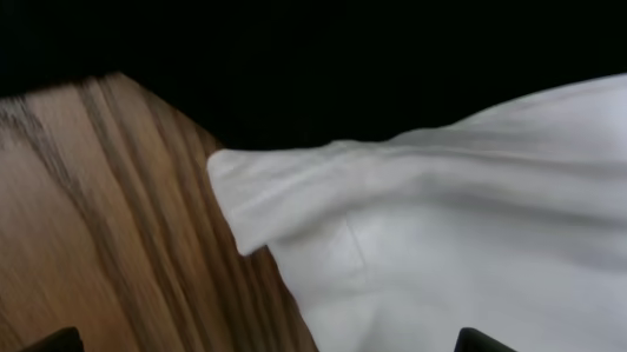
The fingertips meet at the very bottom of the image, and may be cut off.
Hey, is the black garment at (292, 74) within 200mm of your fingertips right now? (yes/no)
Yes
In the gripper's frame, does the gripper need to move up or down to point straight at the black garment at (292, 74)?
Up
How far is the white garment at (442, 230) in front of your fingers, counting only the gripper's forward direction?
~6.8cm
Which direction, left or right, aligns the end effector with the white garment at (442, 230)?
Right
